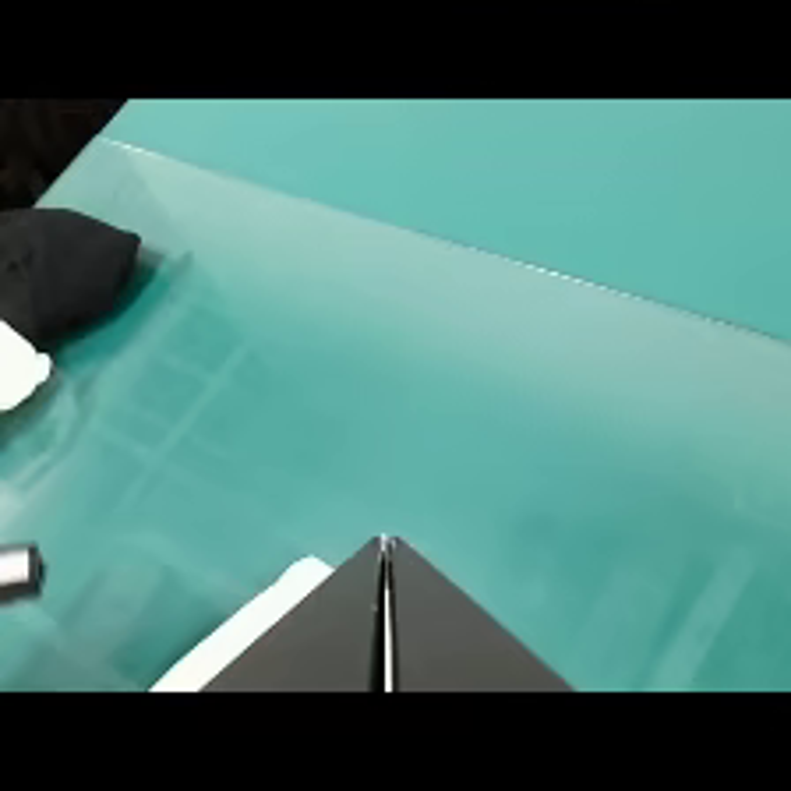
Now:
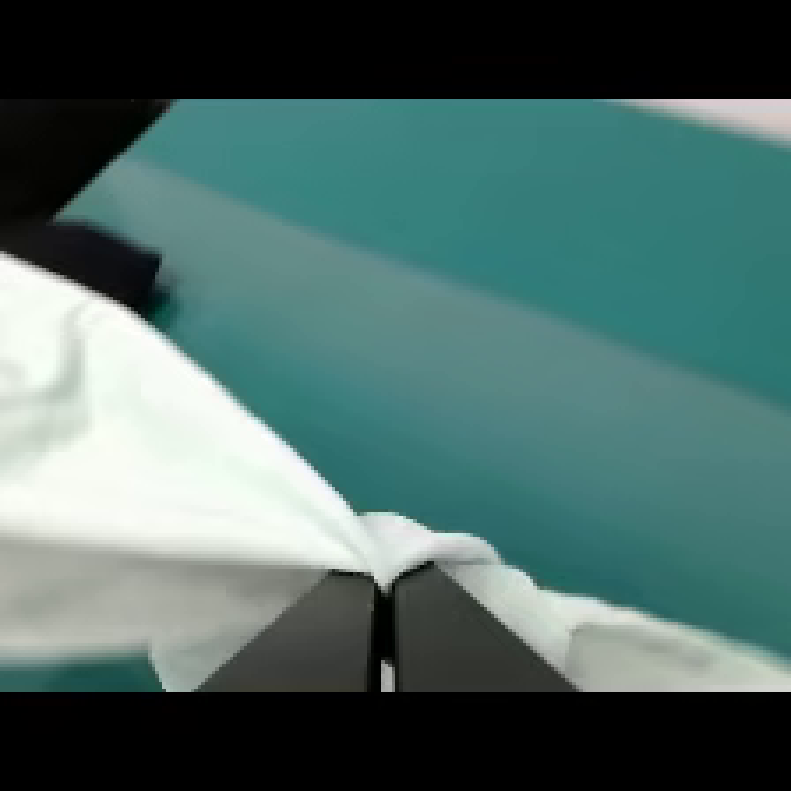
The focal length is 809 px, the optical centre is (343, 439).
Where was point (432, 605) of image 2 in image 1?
on the gripper
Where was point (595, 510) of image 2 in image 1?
[586, 464]
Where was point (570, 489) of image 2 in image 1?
[560, 443]
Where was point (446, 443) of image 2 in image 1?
[433, 401]
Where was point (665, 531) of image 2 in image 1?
[660, 483]
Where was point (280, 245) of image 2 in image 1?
[260, 198]
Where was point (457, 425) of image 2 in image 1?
[443, 381]
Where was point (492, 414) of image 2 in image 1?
[480, 368]
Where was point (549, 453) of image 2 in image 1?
[538, 406]
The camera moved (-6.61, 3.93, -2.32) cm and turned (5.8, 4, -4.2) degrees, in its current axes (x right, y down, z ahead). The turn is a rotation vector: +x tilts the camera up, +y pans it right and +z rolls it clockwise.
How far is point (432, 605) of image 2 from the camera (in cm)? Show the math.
Match in image 1: it moves with the camera, so can't triangulate
Depth ≈ 13.4 cm
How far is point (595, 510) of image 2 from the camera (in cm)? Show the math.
Match in image 1: (586, 464)
Lens distortion: small
With the camera's turn undone = (586, 464) rotated by (-5.8, -4, 4.2) degrees = (522, 561)
Shift in x = 522 - 595 = -73 px
Pixels from centre = 522 - 343 = 179 px
Depth = (focal length × move right - pixels from centre × move ahead) / shift = (809 × (-6.61) - 179 × (-2.32)) / (-73) = (-5347.49 - (-415.28)) / (-73) = -4932.21 / (-73) = 67.6 cm
